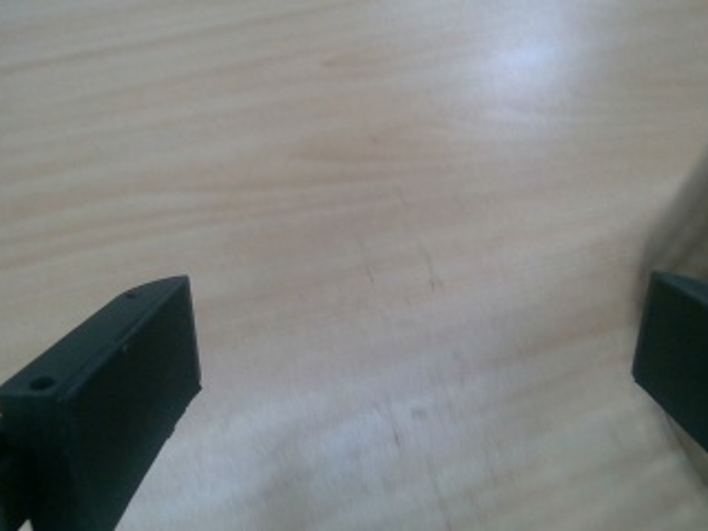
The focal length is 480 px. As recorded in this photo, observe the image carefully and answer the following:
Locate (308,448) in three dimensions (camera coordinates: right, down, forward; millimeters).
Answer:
(-13, 54, 141)

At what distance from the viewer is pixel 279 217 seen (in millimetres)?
182

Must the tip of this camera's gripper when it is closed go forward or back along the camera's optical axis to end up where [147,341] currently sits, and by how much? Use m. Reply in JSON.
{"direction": "back", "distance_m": 0.038}

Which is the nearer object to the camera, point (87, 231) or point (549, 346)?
point (549, 346)

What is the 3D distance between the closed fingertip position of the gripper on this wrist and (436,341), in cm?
4.8

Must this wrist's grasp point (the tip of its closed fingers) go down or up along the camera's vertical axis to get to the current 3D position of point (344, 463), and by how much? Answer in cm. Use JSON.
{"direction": "down", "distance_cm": 5.0}

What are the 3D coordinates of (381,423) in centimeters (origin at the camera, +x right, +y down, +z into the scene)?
(0.8, 4.7, 14.4)

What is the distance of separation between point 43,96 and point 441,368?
21.6cm

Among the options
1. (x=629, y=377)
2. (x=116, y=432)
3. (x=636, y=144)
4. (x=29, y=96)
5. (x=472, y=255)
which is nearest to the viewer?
(x=116, y=432)

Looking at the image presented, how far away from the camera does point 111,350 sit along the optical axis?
0.221 ft

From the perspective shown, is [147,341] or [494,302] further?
[494,302]

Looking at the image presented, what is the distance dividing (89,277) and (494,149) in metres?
0.162

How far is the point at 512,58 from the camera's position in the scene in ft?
0.737

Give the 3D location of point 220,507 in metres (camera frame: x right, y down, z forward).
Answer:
(-0.037, 0.067, 0.134)

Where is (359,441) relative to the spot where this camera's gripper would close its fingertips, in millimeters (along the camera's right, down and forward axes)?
(-11, 44, 28)

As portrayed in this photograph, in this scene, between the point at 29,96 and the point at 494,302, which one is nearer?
the point at 494,302

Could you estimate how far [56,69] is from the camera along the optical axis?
0.233m

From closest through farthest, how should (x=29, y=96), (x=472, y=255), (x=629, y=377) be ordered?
(x=629, y=377) → (x=472, y=255) → (x=29, y=96)

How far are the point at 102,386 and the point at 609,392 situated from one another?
140 mm

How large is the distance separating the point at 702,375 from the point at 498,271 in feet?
0.302

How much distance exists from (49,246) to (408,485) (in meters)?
0.152

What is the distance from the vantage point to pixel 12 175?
198 mm

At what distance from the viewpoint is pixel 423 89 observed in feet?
0.708

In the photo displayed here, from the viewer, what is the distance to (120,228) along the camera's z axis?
0.182m

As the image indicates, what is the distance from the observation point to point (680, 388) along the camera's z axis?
81mm

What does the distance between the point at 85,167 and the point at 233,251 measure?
80mm

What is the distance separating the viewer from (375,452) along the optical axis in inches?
5.50
